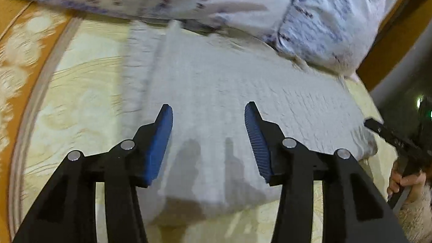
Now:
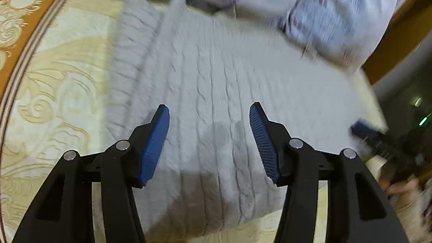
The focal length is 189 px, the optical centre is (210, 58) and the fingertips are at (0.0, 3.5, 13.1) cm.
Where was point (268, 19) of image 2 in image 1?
[258, 35]
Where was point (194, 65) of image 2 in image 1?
[191, 79]
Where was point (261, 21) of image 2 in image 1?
[251, 38]
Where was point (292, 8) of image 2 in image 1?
[280, 24]
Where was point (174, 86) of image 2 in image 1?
[175, 96]
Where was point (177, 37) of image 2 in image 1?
[177, 55]
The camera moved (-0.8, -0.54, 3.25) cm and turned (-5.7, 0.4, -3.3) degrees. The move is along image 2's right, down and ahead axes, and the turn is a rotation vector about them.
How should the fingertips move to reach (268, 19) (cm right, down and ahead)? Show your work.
Same point in image 1: (258, 35)
Lens distortion: small
With the camera's turn undone = (258, 35) rotated by (5.7, -0.4, 3.3) degrees = (259, 19)
Shift in x = 259 - 268 = -9 px, too small to triangulate
Depth by eye: about 28.5 cm
Right of the camera: about 9.2 cm
Down from the camera: about -6.2 cm
Offset = (right, down, depth) - fingertips = (9.2, -6.2, 28.5) - (0.0, 3.5, 13.1) = (9.2, -9.7, 15.4) cm
Between the fingers? no
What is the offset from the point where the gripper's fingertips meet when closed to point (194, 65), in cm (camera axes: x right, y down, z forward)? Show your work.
Same point in image 1: (191, 79)
Lens distortion: small
With the camera's turn undone = (191, 79) rotated by (5.7, -0.4, 3.3) degrees = (189, 59)
Shift in y = 59 - 65 = -6 px, too small to triangulate
Depth by eye: about 18.0 cm
Right of the camera = (x - centre x) * depth / focal length = (194 - 210) * 18.0 / 189 = -1.5 cm
Down from the camera = (y - centre y) * depth / focal length = (65 - 58) * 18.0 / 189 = 0.7 cm
Offset = (right, down, depth) - fingertips = (-1.5, 0.7, 18.0) - (0.0, 3.5, 13.1) = (-1.5, -2.8, 4.9) cm
Between the fingers? no
